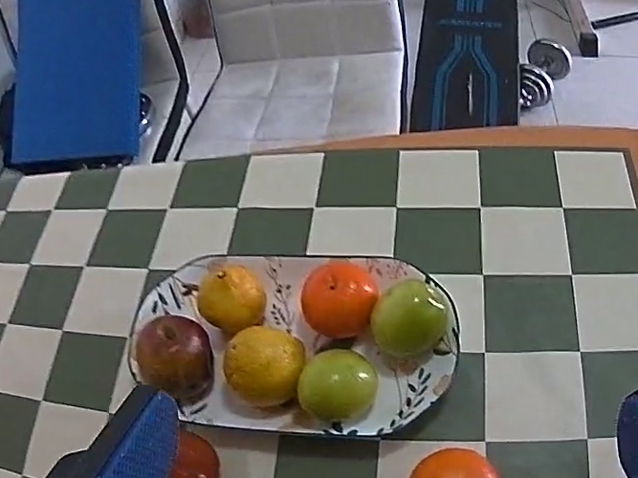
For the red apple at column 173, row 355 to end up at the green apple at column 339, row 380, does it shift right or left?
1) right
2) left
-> 1
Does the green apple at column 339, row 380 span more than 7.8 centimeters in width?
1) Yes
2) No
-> 2
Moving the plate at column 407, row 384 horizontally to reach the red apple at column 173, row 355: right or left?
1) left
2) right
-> 1
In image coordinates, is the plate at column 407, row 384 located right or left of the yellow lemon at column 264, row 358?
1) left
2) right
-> 2
